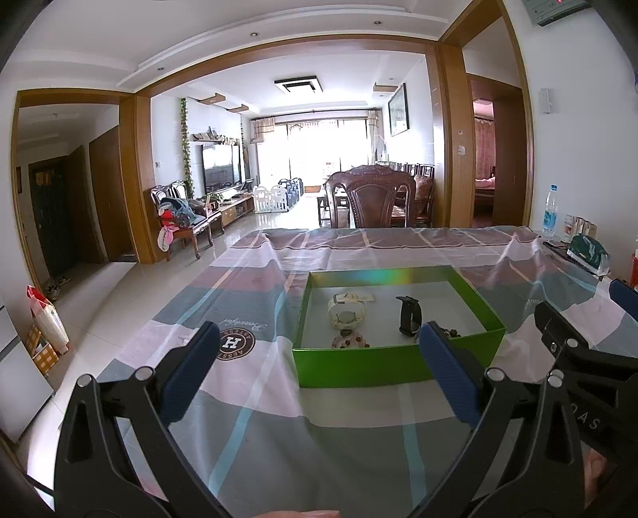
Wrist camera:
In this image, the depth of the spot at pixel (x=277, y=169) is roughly 5.66 meters.
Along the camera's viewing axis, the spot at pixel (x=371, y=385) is 0.28 meters out.
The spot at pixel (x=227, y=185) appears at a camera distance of 4.77 meters.
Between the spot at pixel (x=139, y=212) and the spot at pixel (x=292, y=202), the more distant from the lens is the spot at pixel (x=292, y=202).
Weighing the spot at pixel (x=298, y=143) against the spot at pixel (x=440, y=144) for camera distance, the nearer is the spot at pixel (x=440, y=144).
